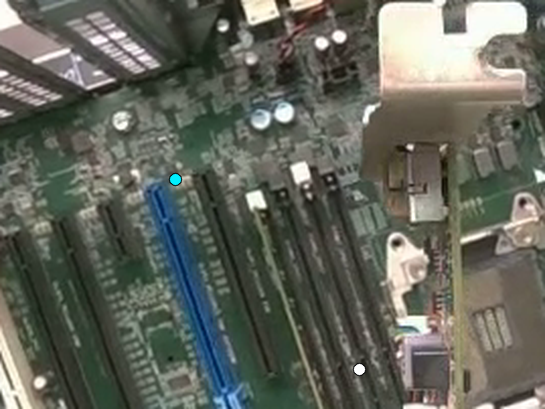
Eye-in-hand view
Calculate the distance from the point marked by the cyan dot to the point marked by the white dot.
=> 4.4 inches
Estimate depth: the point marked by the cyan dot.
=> 13.5 inches
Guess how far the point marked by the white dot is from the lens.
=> 13.1 inches
